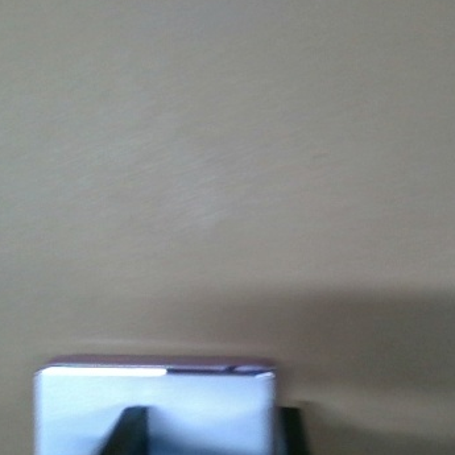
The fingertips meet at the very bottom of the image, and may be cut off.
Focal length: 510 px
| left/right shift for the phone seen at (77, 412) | 1.7 in to the left |
